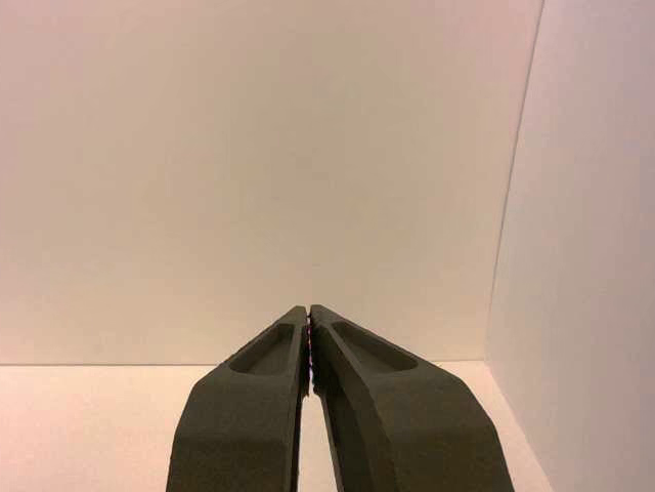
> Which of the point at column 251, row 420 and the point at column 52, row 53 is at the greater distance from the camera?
the point at column 52, row 53
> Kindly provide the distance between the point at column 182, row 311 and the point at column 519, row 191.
48.5 cm
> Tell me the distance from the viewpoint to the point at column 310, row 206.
57.4 cm
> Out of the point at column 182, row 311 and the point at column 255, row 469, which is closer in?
the point at column 255, row 469
